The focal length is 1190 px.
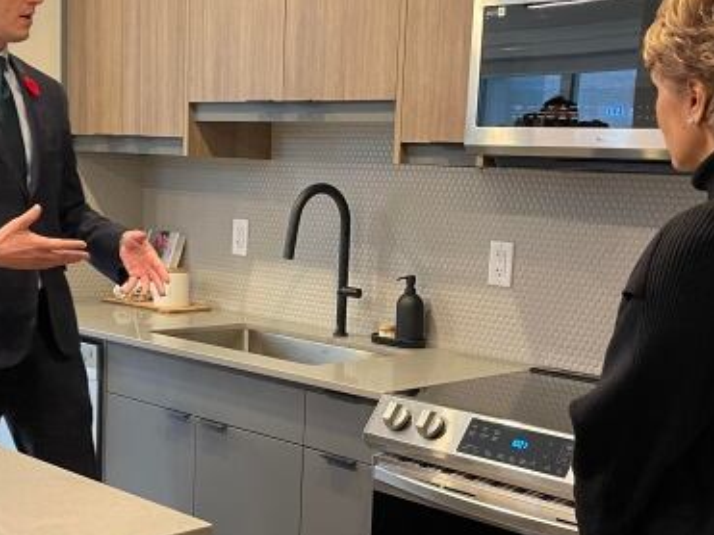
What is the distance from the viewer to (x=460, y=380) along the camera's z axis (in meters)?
2.75

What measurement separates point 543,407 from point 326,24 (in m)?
1.20

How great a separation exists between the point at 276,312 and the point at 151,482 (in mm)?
746

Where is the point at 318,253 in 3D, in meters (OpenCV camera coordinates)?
(-0.12, -0.04, 3.59)

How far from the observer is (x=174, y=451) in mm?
3132

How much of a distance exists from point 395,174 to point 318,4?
0.52m

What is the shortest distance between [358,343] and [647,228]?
89cm

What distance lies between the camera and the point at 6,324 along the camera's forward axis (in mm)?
2351

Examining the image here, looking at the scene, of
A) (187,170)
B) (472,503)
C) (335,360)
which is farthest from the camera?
(187,170)

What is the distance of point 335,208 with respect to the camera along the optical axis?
3.53 m

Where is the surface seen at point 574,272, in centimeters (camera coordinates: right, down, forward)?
(53, 1, 294)

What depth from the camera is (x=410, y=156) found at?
2961 millimetres

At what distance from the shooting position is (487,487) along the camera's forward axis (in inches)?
91.0

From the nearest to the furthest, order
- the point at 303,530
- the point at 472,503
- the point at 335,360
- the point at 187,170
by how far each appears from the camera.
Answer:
1. the point at 472,503
2. the point at 303,530
3. the point at 335,360
4. the point at 187,170

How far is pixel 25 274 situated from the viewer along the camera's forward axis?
2356 millimetres

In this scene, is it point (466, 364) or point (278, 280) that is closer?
point (466, 364)

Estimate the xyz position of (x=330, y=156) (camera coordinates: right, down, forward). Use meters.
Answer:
(-0.08, -0.32, 3.54)

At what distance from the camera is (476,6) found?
2.69 m

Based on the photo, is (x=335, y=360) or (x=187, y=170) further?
(x=187, y=170)

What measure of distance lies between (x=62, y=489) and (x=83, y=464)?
0.87 meters

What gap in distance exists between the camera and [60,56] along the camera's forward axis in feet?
13.1

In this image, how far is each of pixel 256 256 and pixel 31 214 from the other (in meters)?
1.74

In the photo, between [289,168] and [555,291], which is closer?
[555,291]
